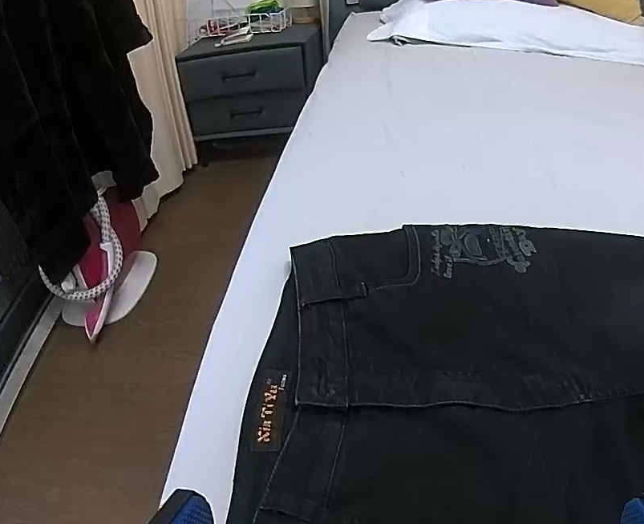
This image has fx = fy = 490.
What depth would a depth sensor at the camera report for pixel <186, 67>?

1821 millimeters

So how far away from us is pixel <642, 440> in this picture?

263 millimeters

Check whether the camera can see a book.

no

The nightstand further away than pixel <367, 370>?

yes

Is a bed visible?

yes

